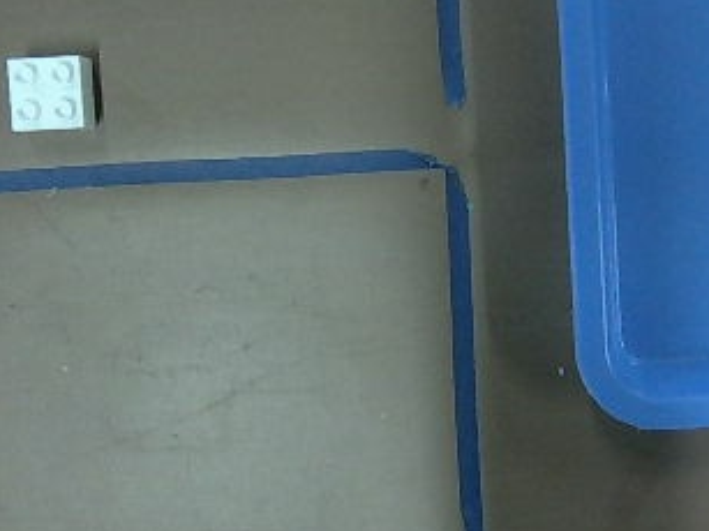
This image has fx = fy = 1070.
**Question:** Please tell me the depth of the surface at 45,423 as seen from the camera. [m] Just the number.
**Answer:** 0.515

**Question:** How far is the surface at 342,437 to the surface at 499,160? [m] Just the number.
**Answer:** 0.149

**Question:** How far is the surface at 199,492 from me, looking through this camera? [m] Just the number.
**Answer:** 0.515

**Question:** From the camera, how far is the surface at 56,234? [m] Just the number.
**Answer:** 0.503

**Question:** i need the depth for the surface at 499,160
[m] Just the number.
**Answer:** 0.488

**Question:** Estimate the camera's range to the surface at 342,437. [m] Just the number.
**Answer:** 0.507

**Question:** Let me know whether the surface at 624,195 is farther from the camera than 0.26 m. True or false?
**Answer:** True

